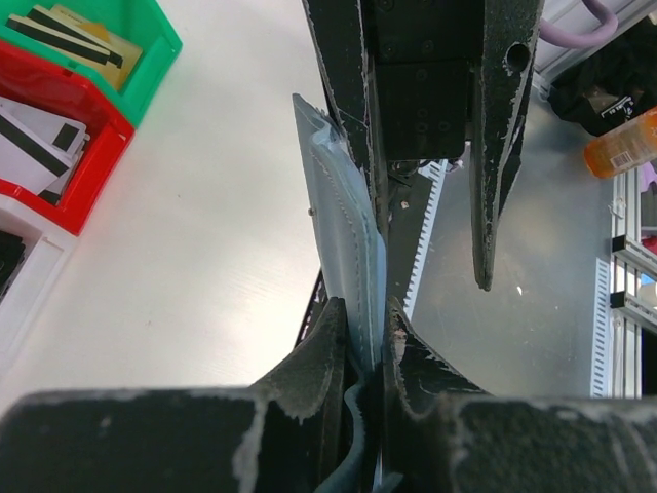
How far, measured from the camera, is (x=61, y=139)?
432 mm

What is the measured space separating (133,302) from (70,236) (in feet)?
0.263

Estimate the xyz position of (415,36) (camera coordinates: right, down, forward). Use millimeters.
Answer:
(33, -79, 163)

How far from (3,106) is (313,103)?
32.1 centimetres

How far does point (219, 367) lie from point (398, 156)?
1.062 feet

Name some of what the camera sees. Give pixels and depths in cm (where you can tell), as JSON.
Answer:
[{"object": "holder", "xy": [348, 231]}, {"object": "red bin", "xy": [84, 199], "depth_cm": 41.2}, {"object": "white bin", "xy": [10, 344], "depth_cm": 36.7}, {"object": "green bin", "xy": [149, 46], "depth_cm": 49.8}]

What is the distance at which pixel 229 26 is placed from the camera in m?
0.568

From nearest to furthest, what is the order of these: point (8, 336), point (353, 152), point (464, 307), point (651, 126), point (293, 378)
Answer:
1. point (293, 378)
2. point (353, 152)
3. point (8, 336)
4. point (464, 307)
5. point (651, 126)

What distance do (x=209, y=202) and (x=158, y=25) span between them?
0.613ft

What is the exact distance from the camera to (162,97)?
0.507 m

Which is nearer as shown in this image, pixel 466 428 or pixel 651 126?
pixel 466 428

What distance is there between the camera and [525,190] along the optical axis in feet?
2.317

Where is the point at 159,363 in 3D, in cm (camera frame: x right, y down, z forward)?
(-15.7, 10.9, 43.1)

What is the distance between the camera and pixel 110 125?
43.2 centimetres

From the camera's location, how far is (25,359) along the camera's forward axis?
39.3 centimetres

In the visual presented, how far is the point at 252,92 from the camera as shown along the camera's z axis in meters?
0.553

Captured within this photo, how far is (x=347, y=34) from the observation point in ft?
0.508

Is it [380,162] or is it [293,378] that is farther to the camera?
[380,162]
